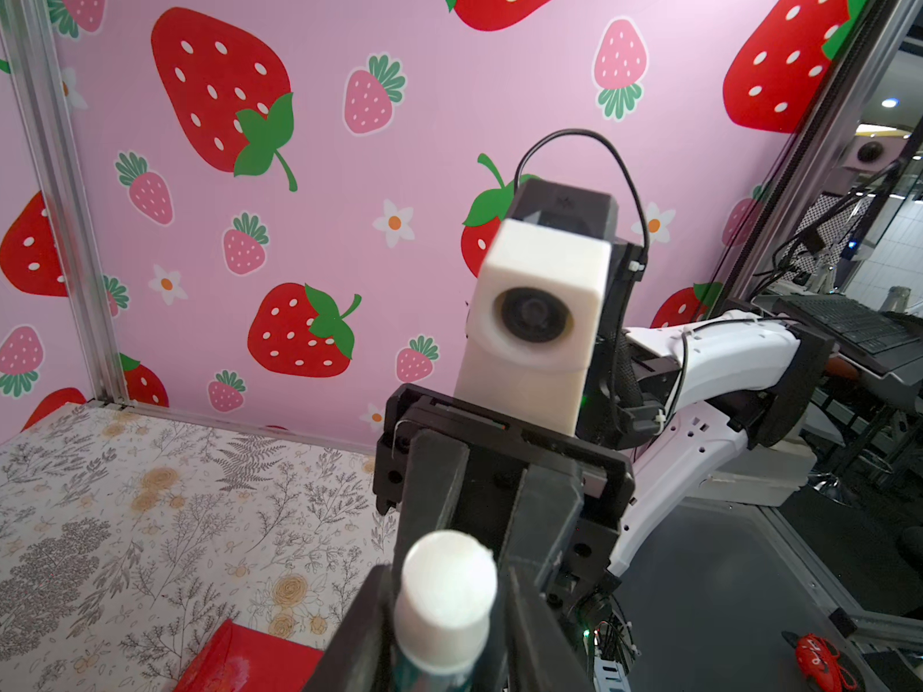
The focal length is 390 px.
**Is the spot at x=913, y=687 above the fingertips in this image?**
No.

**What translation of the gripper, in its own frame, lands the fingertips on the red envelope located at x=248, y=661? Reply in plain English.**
Your fingertips get to the red envelope located at x=248, y=661 if you move the hand 21.5 cm to the left, 34.7 cm down and 15.9 cm forward.

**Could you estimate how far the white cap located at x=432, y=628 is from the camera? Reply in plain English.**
In this image, the depth of the white cap located at x=432, y=628 is roughly 6.4 cm.

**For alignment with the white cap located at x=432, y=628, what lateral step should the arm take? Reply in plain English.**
For the fingers to line up with the white cap located at x=432, y=628, the hand should shift 0.4 cm to the left.

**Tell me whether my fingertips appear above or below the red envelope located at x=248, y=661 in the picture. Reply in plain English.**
In the picture, the fingertips are above the red envelope located at x=248, y=661.

